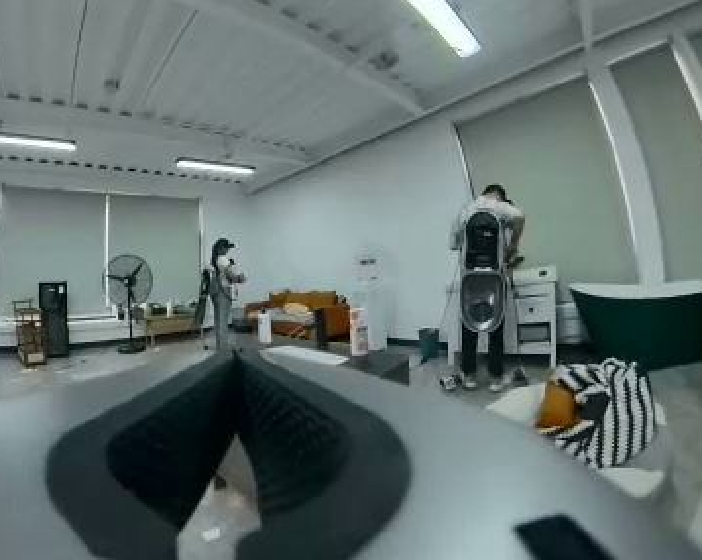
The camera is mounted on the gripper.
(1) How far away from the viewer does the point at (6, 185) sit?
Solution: 2.14 m
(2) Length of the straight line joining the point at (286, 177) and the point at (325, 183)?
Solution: 0.87 m
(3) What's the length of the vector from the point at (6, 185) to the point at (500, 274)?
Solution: 5.95 m
